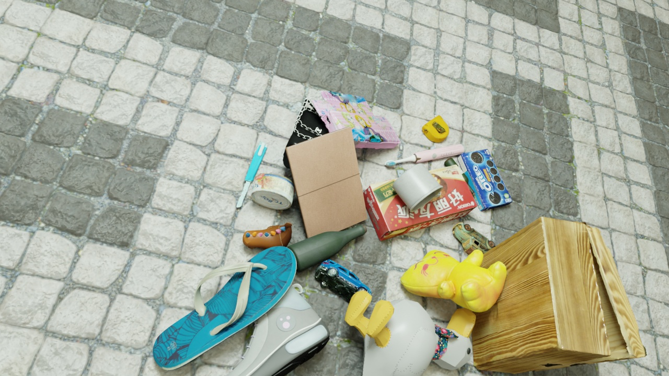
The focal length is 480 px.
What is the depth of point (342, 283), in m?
0.920
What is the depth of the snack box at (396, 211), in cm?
106.9
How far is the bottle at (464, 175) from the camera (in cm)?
115.2
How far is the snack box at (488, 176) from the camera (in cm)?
116.8
